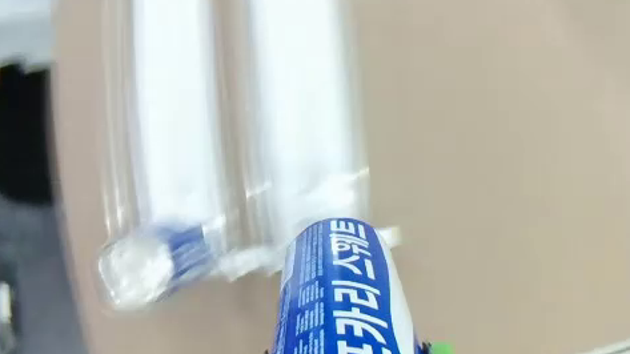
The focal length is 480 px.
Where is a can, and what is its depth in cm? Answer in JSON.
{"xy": [143, 266], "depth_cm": 28.9}
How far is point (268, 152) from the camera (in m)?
0.42
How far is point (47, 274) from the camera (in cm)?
132.0
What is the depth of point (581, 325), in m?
0.45
